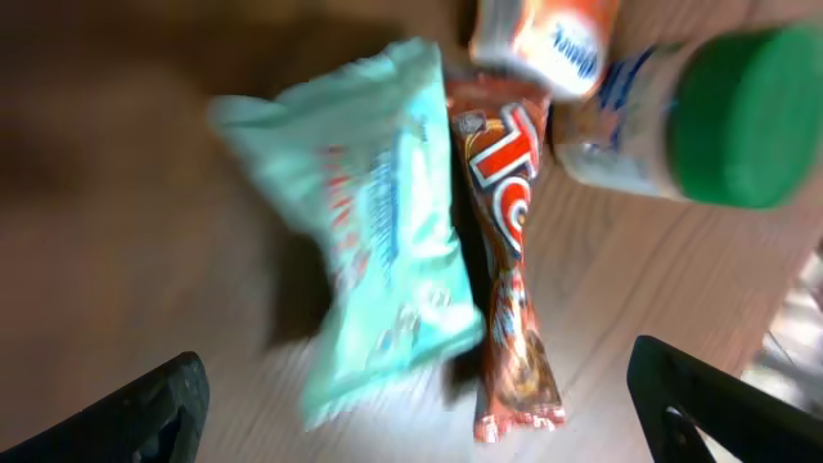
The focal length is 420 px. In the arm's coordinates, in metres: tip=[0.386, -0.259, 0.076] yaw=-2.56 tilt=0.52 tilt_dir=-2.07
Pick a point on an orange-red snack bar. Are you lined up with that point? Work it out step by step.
Orange-red snack bar: at (508, 257)
Going straight down, the gripper lands at: (335, 305)
Offset right in the picture: about 0.075 m
Offset up in the picture: about 0.007 m
Picture right, in the arm's axes = (cos(yaw), sin(yaw)) = (cos(-2.56), sin(-2.56)) = (-0.836, -0.549)
Picture up, in the arm's axes = (-sin(yaw), cos(yaw)) = (0.549, -0.836)
Move = offset right * picture right + offset up * picture up = 0.075 * (-0.836, -0.549) + 0.007 * (0.549, -0.836) = (-0.059, -0.047) m
Target = tip + move = (0.386, -0.259) + (-0.059, -0.047) = (0.327, -0.306) m
Length of the move = sqrt((-0.059)^2 + (-0.047)^2) = 0.075 m
Lined up (within 0.02 m)? 0.075 >= 0.02, so no
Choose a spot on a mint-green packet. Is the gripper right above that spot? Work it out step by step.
Mint-green packet: at (386, 245)
Going straight down, the gripper lands at: (335, 305)
Offset right in the picture: about 0.018 m
Offset up in the picture: about 0.019 m
Picture right, in the arm's axes = (cos(yaw), sin(yaw)) = (cos(-2.56), sin(-2.56)) = (-0.836, -0.549)
Picture up, in the arm's axes = (-sin(yaw), cos(yaw)) = (0.549, -0.836)
Move = offset right * picture right + offset up * picture up = 0.018 * (-0.836, -0.549) + 0.019 * (0.549, -0.836) = (-0.005, -0.026) m
Target = tip + move = (0.386, -0.259) + (-0.005, -0.026) = (0.381, -0.285) m
Length of the move = sqrt((-0.005)^2 + (-0.026)^2) = 0.026 m
Lined up (within 0.02 m)? 0.026 >= 0.02, so no
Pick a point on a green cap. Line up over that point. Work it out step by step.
Green cap: at (695, 122)
Going straight down, the gripper lands at: (335, 305)
Offset right in the picture: about 0.124 m
Offset up in the picture: about 0.062 m
Picture right, in the arm's axes = (cos(yaw), sin(yaw)) = (cos(-2.56), sin(-2.56)) = (-0.836, -0.549)
Picture up, in the arm's axes = (-sin(yaw), cos(yaw)) = (0.549, -0.836)
Move = offset right * picture right + offset up * picture up = 0.124 * (-0.836, -0.549) + 0.062 * (0.549, -0.836) = (-0.070, -0.120) m
Target = tip + move = (0.386, -0.259) + (-0.070, -0.120) = (0.316, -0.379) m
Length of the move = sqrt((-0.070)^2 + (-0.120)^2) = 0.139 m
Lined up before the move (within 0.02 m)? 0.139 >= 0.02, so no
